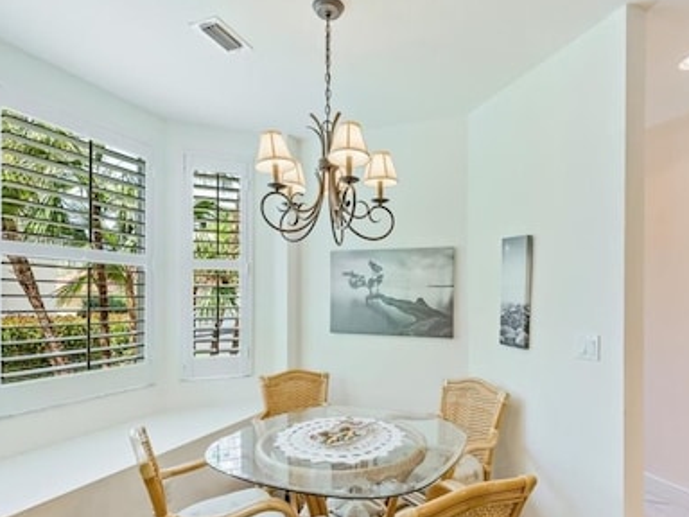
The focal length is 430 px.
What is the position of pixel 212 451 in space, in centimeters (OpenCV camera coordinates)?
(-59, 89, 193)

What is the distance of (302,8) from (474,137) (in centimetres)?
149

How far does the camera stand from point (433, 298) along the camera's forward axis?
120 inches

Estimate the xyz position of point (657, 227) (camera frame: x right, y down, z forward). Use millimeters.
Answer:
(2313, -213, 3114)

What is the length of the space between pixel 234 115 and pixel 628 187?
99.3 inches

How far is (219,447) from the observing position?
1984 mm

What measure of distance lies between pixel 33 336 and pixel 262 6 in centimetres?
205

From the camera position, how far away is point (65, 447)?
2.36 metres

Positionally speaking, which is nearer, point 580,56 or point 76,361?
point 580,56

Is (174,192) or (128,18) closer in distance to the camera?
(128,18)

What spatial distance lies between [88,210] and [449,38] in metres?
2.25

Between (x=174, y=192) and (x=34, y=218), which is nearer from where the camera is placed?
(x=34, y=218)

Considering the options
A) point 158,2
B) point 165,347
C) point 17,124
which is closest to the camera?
point 158,2

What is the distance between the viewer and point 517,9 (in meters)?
2.00

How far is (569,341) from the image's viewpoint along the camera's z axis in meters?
2.10

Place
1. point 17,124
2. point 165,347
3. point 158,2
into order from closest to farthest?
1. point 158,2
2. point 17,124
3. point 165,347

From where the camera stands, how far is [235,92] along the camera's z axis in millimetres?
2874

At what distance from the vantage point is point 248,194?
354 cm

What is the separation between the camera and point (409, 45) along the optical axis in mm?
2290

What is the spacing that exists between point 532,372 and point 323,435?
122 cm

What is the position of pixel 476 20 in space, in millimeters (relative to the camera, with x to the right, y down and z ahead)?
(611, -1067, 2080)

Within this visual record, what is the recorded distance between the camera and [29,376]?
7.78ft

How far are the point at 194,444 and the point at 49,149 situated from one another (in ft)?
6.05
